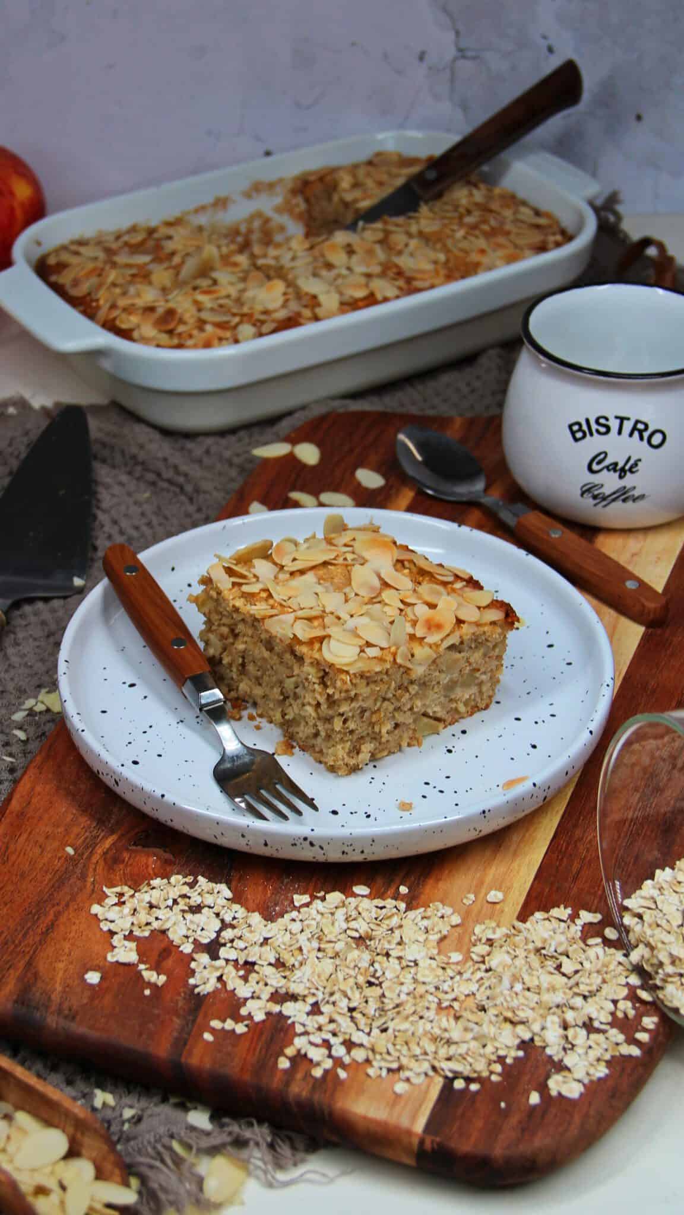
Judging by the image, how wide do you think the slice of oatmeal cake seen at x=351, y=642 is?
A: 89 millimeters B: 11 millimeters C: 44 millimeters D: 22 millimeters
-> A: 89 millimeters
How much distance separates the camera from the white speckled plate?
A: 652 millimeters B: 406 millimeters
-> A: 652 millimeters
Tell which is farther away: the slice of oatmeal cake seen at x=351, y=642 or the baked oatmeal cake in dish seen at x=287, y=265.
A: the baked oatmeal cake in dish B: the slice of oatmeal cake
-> A: the baked oatmeal cake in dish
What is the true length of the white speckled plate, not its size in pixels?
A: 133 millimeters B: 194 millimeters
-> B: 194 millimeters
